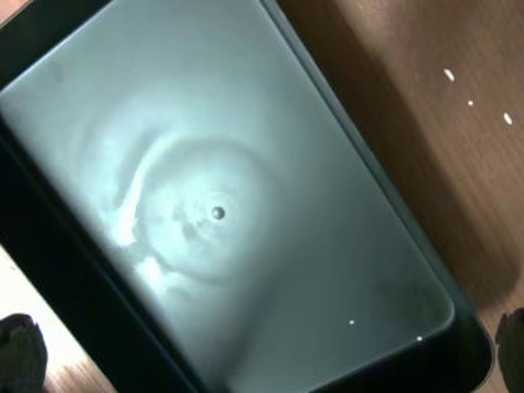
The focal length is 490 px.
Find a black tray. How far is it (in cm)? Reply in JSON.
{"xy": [144, 141], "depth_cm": 27.0}
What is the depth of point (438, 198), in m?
0.26
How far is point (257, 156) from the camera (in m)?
0.26
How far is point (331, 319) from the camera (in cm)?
28.2
